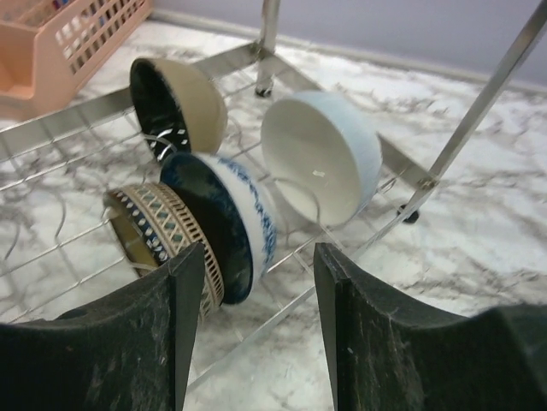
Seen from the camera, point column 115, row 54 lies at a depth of 50.5 cm.
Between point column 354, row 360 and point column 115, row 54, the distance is 56.5 cm.
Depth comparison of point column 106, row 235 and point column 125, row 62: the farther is point column 125, row 62.
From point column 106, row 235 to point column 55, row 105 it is 20.3 cm.
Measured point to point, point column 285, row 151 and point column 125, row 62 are 33.9 cm apart.
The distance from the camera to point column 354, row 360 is 8.4 cm.
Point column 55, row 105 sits 41.4 cm from the camera.
